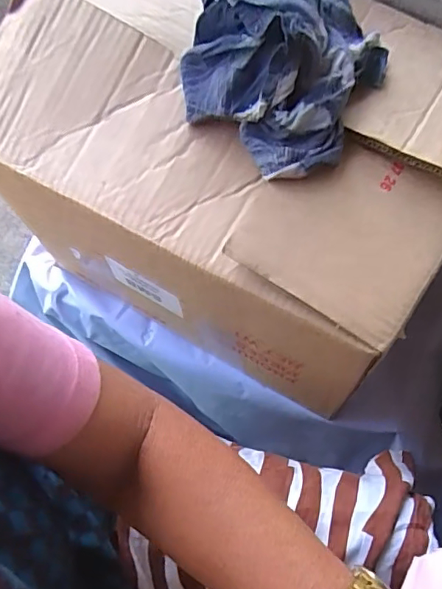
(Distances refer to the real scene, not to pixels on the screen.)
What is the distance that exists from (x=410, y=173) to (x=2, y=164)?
303 millimetres

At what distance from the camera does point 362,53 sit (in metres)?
0.429

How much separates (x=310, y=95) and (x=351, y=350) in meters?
0.175

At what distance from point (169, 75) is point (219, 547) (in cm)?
34.9

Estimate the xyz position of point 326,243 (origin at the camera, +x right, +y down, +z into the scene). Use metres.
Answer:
(0.075, -0.030, 0.385)

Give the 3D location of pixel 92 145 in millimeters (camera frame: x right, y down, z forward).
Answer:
(-93, -103, 443)

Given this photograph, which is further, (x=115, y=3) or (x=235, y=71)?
(x=115, y=3)

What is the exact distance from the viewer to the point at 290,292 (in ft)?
1.207

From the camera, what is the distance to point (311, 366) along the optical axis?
0.448 meters

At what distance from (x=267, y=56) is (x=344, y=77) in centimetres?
5.4

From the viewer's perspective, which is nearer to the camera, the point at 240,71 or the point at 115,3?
the point at 240,71

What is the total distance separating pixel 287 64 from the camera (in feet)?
1.262

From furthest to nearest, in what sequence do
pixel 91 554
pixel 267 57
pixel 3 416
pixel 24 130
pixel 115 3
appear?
pixel 115 3 → pixel 24 130 → pixel 267 57 → pixel 91 554 → pixel 3 416

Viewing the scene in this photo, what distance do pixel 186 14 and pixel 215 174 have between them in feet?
0.479

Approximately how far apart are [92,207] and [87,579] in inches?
10.47

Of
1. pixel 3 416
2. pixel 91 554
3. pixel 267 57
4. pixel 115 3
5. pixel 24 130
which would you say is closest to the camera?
pixel 3 416

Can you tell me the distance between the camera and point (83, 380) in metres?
0.245

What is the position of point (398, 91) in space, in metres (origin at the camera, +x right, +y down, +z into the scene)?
(0.135, -0.143, 0.435)

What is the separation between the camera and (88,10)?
464mm

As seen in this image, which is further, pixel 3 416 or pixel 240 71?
pixel 240 71

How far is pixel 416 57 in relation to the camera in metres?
0.459

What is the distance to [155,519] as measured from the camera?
0.257m

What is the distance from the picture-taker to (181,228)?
40.8 cm
